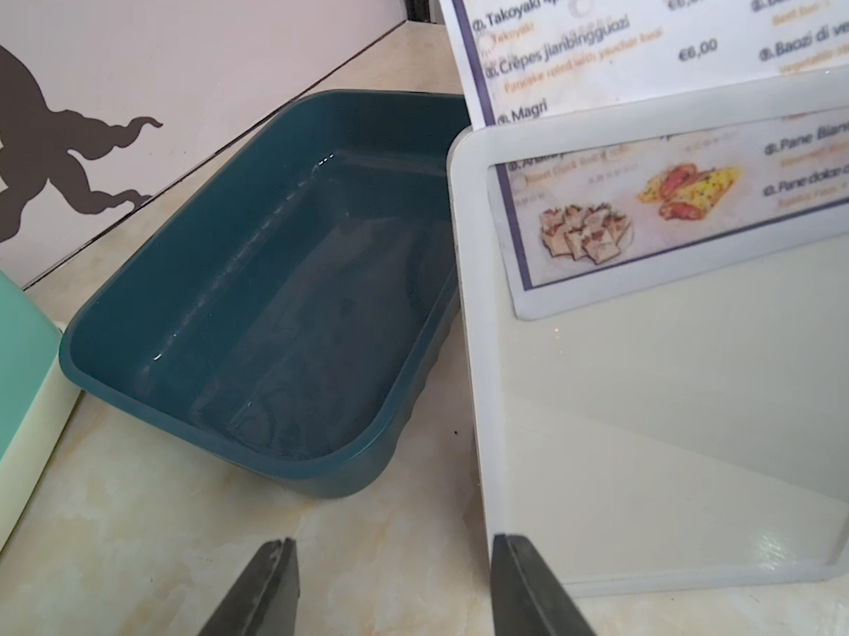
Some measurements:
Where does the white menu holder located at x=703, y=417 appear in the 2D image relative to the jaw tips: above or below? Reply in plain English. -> In the 2D image, the white menu holder located at x=703, y=417 is above the jaw tips.
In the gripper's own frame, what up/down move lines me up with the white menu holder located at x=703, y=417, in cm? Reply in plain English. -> The gripper should go 2.4 cm down.
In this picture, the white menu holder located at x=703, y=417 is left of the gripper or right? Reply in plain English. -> Right, that's it.
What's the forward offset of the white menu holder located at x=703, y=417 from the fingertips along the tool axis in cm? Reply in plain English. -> Estimated 7.1 cm.
